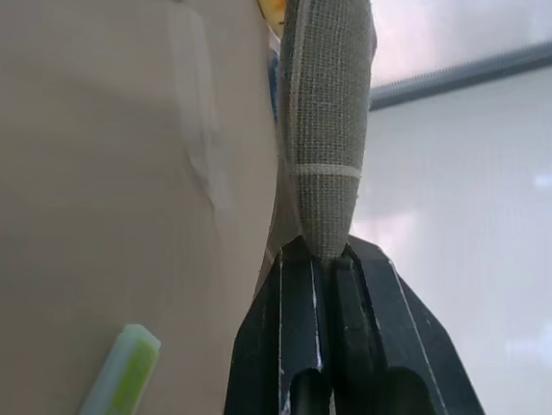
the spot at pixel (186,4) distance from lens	351 mm
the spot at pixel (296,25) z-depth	73 mm
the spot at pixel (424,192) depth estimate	819 mm
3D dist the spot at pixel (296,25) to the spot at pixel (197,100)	285 mm
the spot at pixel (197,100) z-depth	342 mm
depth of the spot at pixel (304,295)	67 mm
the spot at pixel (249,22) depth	501 mm
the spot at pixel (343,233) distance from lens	76 mm
